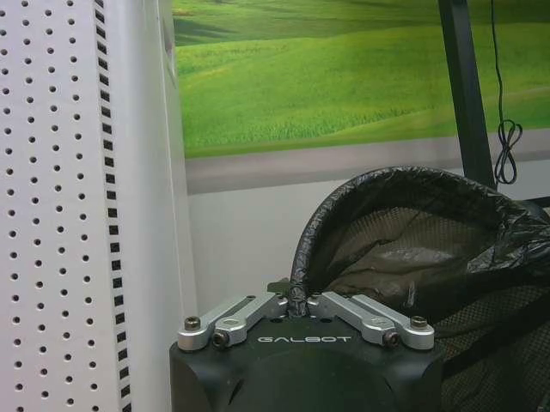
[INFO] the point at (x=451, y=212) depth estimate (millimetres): 265
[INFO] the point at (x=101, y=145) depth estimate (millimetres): 268
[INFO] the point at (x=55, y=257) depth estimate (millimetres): 253
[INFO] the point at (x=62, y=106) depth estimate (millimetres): 265
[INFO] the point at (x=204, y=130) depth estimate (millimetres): 776
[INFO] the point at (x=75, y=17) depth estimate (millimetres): 273
